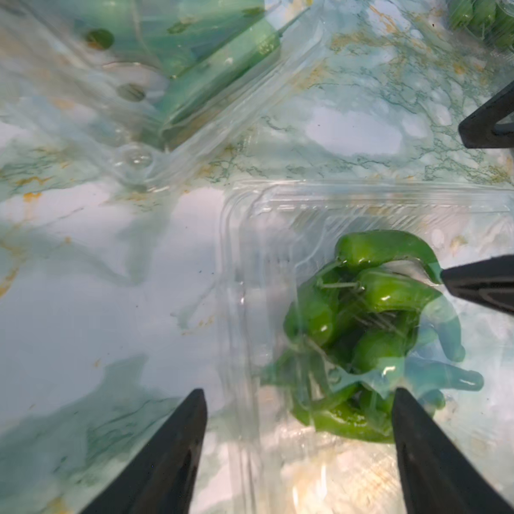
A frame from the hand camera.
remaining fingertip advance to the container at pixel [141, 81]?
12.7 cm
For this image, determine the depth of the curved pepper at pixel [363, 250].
15.0 cm
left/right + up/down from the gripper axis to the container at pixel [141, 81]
8.9 cm left, then 9.0 cm up
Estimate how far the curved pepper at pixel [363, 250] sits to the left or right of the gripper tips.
3.7 cm right
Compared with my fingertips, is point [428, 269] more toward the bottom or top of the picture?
top
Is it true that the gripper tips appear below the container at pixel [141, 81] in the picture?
yes
